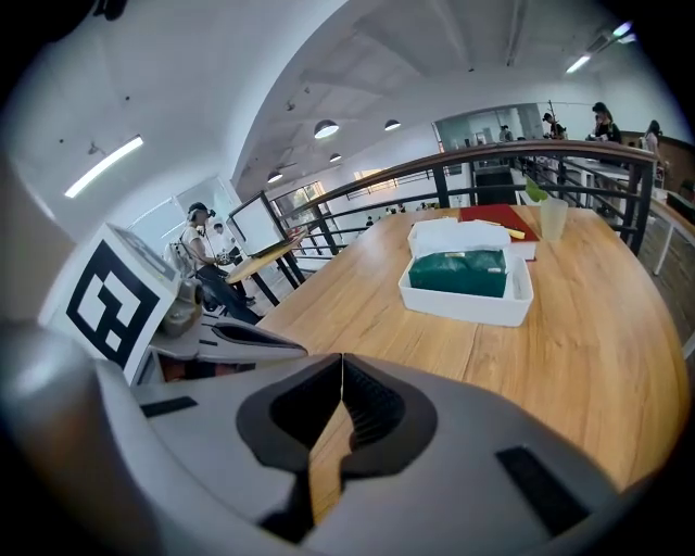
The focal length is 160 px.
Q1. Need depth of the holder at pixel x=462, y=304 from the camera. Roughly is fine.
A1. Roughly 23cm.

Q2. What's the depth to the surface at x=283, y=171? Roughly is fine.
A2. Roughly 469cm.

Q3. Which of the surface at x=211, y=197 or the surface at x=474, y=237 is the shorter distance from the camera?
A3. The surface at x=474, y=237.

